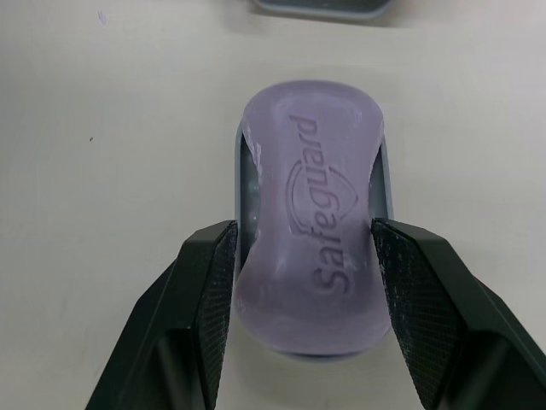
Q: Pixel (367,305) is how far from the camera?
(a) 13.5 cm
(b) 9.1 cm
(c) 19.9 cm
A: (b) 9.1 cm
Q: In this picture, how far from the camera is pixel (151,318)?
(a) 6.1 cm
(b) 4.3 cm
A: (a) 6.1 cm
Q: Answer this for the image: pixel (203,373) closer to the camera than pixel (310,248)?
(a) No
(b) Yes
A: (b) Yes
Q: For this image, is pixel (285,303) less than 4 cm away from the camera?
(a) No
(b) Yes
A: (a) No
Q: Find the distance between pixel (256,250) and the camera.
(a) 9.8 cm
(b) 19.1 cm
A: (a) 9.8 cm
